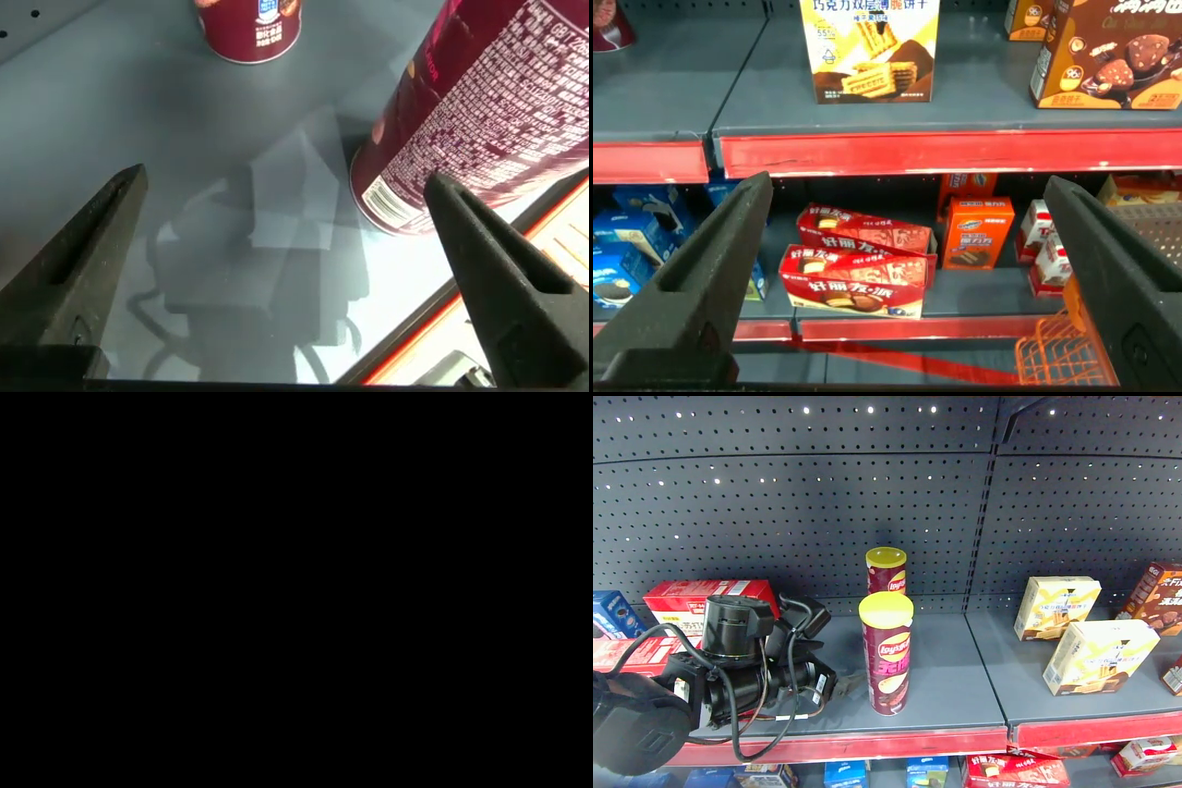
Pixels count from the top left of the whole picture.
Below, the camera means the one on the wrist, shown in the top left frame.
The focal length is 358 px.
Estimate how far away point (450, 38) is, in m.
0.092
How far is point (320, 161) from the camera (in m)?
0.214
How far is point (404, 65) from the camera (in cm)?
22.6
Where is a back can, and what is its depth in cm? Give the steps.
Position in the image: (252, 26)
Edges: (203, 31), (298, 31)
Size in pixels = 298 - 203 = 95 px
Real size ≈ 6.1 cm
Distance from the camera = focal length · real size / size in pixels = 358 · 6.1 / 95 = 23.0 cm
